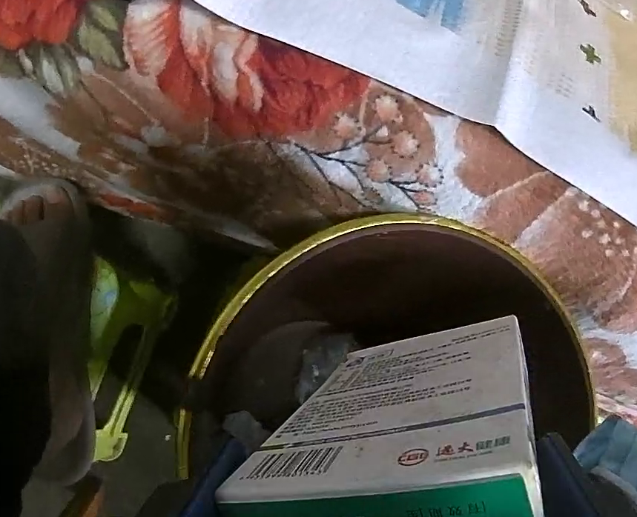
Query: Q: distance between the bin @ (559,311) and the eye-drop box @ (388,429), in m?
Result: about 0.190 meters
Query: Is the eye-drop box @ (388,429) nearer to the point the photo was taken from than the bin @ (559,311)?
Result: yes
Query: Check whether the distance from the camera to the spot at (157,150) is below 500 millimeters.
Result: yes
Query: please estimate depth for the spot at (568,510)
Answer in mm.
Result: about 73 millimeters
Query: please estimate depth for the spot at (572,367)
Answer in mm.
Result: about 246 millimeters
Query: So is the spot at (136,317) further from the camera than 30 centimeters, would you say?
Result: yes
